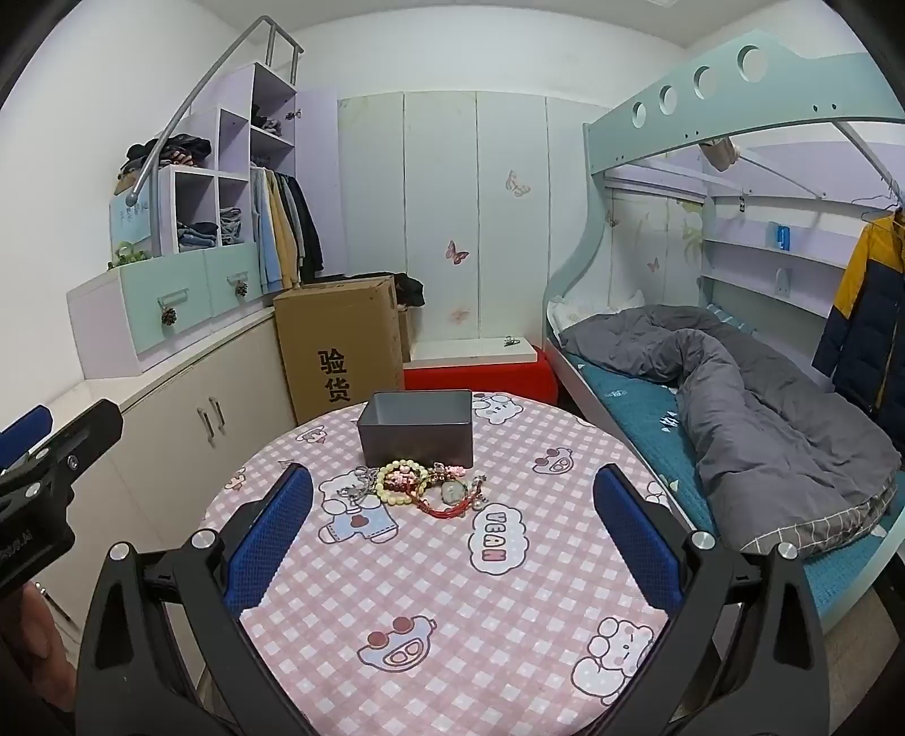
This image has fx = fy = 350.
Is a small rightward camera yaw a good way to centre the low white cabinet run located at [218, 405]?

no

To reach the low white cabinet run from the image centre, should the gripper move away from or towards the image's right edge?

away from

